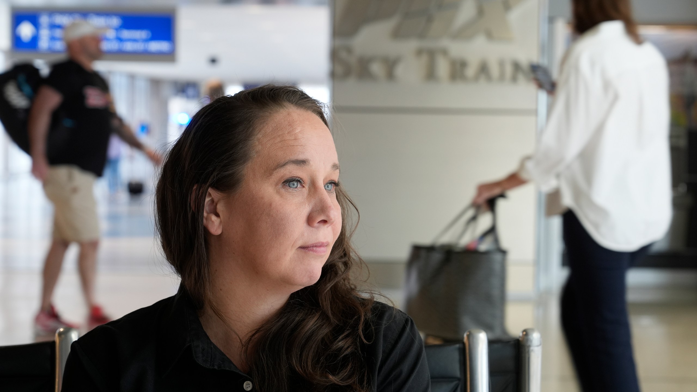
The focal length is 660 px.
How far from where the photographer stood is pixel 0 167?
19.3 meters

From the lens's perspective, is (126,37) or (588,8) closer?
(588,8)

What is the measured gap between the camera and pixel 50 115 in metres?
4.04

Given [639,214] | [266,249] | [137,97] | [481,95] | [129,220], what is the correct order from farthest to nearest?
[137,97], [129,220], [481,95], [639,214], [266,249]

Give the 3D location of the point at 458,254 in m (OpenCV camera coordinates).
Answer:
(0.46, 0.24, 2.77)

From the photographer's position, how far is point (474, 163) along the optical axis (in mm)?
5438

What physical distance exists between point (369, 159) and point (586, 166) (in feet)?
10.6

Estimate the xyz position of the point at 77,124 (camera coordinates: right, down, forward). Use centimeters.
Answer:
(-168, -44, 408)

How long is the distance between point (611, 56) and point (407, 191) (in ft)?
10.8

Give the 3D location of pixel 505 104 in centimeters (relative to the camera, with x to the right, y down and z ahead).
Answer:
(128, -75, 539)

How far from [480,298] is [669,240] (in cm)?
395

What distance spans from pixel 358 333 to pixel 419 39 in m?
4.53

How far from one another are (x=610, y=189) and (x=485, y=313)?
808 millimetres

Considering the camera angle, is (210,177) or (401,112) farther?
(401,112)

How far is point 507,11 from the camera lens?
532 cm

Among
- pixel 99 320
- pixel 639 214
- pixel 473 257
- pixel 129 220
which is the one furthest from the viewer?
pixel 129 220

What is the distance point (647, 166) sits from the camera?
89.9 inches

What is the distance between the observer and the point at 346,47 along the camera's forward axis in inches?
211

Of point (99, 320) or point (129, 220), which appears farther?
point (129, 220)

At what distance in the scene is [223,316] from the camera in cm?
117

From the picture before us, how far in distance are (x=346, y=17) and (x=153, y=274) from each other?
114 inches

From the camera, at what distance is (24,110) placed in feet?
13.6

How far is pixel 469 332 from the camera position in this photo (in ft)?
3.98
